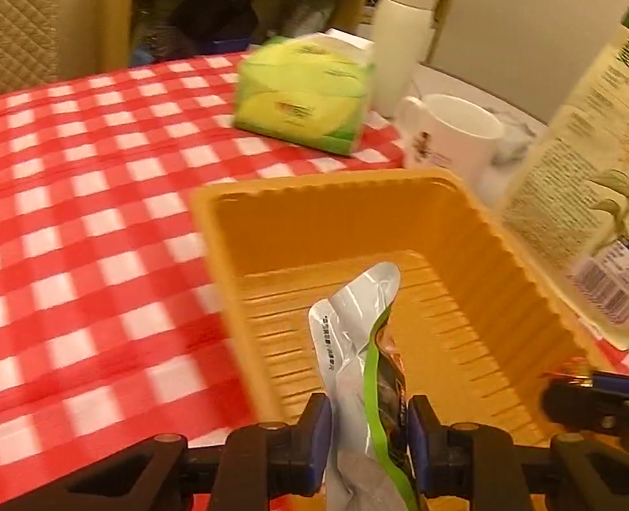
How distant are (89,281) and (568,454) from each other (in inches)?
12.75

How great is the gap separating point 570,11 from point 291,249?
1.027 metres

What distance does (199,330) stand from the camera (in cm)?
30.7

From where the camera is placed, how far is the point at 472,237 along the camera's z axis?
0.352m

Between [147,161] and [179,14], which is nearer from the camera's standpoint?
[147,161]

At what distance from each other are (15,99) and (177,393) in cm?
45.6

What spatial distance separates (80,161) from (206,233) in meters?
0.229

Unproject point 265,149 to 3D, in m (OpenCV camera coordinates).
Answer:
(-0.050, -0.108, 0.478)

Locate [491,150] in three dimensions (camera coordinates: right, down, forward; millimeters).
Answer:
(164, -102, 425)

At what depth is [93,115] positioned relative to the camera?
0.481m

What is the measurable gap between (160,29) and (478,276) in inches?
45.92

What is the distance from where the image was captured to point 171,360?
28.7 cm

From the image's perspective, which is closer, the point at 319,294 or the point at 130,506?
the point at 130,506

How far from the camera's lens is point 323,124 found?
1.517 feet

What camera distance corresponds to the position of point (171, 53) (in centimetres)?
117.8

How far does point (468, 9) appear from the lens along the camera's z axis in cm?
118.6

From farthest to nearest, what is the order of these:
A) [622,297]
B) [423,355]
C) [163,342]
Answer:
1. [622,297]
2. [423,355]
3. [163,342]

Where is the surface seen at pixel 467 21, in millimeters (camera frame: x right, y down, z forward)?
(415, -676, 1201)

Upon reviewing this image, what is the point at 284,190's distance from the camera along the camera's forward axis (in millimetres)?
321

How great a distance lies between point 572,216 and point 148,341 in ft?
1.180

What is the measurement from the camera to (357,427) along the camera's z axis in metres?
0.121

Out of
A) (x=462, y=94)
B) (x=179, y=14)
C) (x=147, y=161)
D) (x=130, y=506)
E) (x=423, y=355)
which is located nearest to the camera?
(x=130, y=506)
